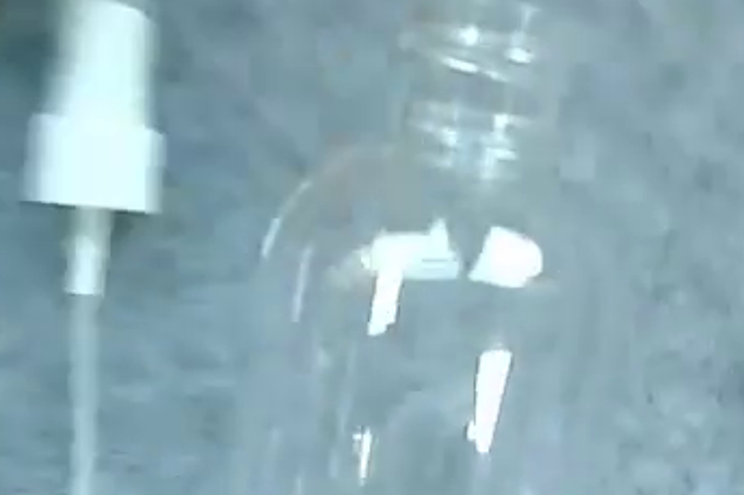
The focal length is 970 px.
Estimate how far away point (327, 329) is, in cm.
17.3
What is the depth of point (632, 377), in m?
0.218
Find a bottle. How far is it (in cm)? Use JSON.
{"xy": [418, 394], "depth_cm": 17.2}
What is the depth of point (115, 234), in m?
0.204
